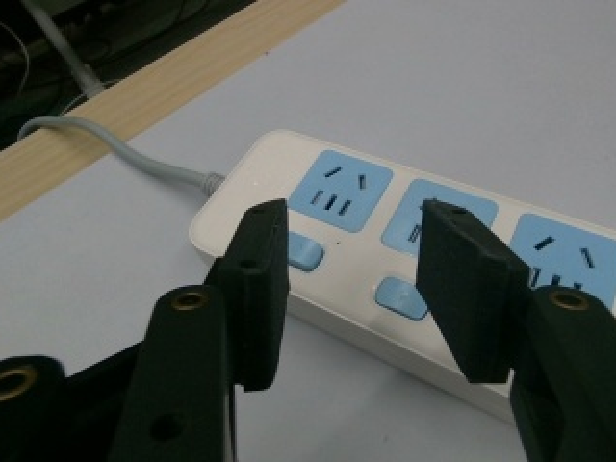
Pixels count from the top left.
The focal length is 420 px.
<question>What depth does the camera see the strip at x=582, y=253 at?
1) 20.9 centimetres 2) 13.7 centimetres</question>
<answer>2</answer>
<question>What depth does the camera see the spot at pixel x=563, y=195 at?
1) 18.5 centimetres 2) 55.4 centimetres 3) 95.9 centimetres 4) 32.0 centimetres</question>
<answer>1</answer>
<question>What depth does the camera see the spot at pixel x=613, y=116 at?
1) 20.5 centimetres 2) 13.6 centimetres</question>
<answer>1</answer>
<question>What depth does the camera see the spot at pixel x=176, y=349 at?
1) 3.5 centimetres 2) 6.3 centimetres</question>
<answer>2</answer>
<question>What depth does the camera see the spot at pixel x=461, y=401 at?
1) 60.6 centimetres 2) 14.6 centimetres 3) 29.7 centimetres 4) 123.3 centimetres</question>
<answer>2</answer>
